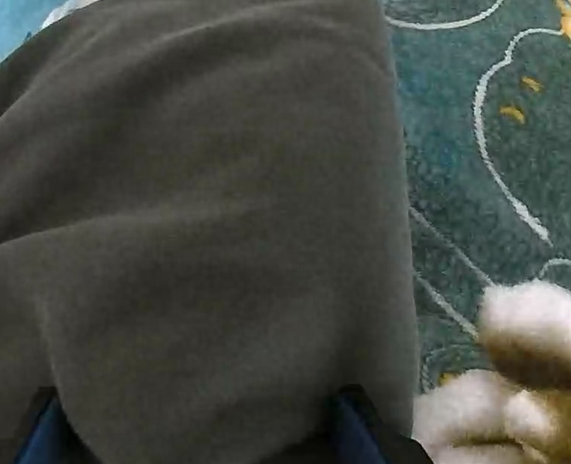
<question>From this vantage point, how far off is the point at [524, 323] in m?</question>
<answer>Approximately 0.147 meters</answer>
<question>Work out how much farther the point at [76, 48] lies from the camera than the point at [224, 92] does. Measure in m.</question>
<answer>Approximately 0.026 meters</answer>
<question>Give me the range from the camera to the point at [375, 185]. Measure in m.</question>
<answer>Approximately 0.119 meters</answer>
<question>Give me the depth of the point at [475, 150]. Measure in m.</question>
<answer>Approximately 0.171 meters</answer>
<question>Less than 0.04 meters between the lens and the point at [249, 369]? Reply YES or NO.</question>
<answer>NO</answer>
